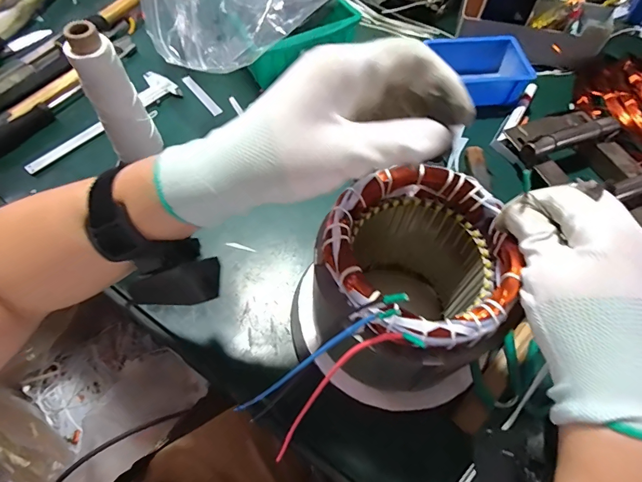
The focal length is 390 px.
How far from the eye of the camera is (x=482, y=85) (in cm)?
58.7

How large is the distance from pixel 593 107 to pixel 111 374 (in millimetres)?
1024

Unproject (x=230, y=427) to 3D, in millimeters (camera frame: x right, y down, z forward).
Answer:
(-133, 273, 576)

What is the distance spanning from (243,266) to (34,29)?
1.894ft

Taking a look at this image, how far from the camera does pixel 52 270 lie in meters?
0.265

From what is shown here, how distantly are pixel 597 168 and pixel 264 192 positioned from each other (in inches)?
20.50

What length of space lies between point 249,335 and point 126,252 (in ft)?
0.625

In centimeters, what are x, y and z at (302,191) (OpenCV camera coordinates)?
(-1.0, -2.7, 21.7)

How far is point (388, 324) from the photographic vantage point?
0.801ft

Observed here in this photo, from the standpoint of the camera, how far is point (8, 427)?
0.663m

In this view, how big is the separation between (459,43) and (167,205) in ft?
1.821

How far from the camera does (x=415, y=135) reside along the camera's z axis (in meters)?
0.207

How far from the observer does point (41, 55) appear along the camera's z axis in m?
0.638

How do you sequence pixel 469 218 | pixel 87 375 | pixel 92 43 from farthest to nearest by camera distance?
pixel 87 375 > pixel 92 43 > pixel 469 218

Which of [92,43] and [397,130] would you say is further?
[92,43]

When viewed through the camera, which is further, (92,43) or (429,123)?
(92,43)

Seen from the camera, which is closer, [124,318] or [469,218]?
[469,218]

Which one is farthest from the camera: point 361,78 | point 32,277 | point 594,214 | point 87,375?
point 87,375

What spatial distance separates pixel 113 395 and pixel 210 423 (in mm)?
240

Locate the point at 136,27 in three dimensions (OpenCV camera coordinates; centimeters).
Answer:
(-31.8, -36.9, 67.9)

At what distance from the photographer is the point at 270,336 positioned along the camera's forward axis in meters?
0.417

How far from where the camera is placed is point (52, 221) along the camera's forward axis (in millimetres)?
259

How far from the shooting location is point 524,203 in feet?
0.833
